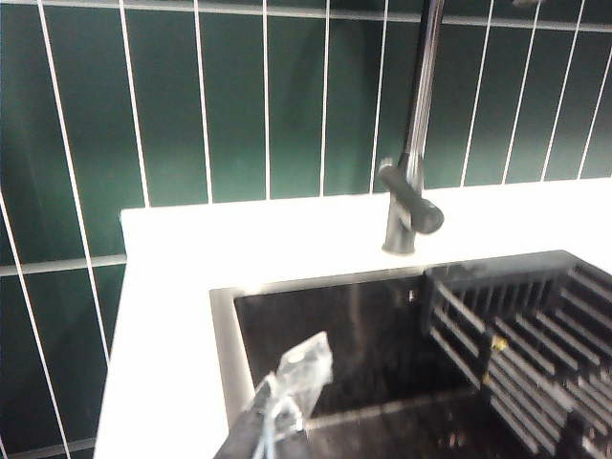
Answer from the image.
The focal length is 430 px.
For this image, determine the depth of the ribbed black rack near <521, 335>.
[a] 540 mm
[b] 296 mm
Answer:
a
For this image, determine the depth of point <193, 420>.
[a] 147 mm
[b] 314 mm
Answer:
b
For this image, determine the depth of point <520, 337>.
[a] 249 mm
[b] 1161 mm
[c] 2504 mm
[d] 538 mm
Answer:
d
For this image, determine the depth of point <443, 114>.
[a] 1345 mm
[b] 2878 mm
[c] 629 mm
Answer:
c
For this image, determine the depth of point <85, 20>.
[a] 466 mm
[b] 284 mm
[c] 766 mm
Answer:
a
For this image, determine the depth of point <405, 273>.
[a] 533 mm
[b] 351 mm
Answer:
a
